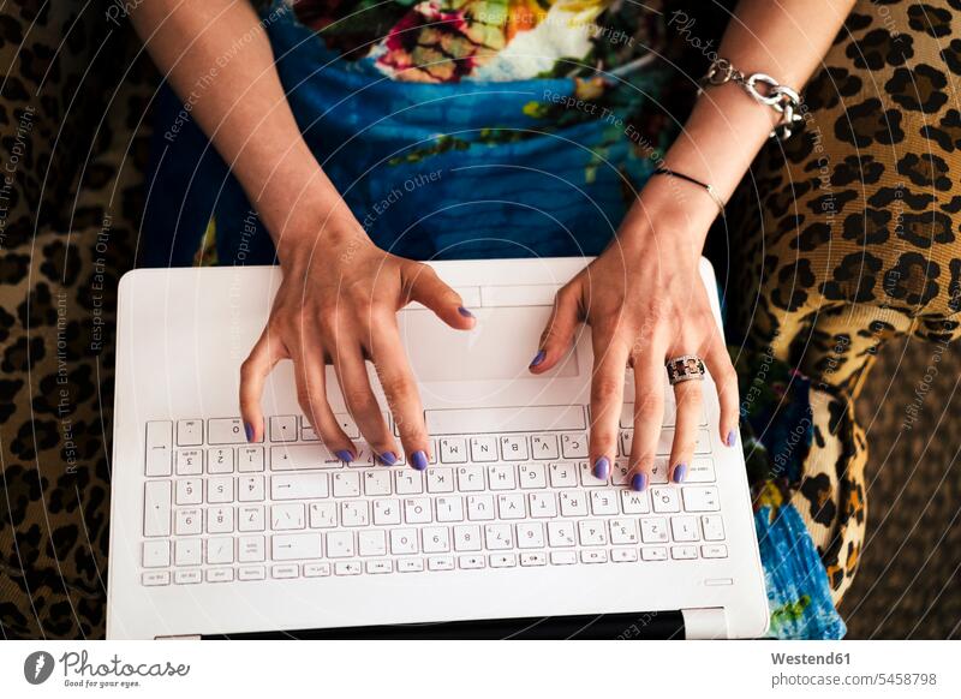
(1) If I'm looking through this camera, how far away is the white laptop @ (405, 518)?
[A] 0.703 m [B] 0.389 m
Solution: [A]
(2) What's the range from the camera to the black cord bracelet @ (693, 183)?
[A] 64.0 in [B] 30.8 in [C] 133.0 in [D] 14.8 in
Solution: [B]
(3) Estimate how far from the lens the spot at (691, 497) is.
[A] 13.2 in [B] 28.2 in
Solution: [B]
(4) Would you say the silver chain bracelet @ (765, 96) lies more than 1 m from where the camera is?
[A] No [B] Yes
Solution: [A]
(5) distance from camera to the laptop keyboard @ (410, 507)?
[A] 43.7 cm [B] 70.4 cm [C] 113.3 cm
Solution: [B]
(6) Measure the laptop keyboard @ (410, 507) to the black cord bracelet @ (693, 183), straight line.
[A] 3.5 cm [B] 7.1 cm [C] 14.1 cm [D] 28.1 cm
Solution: [D]
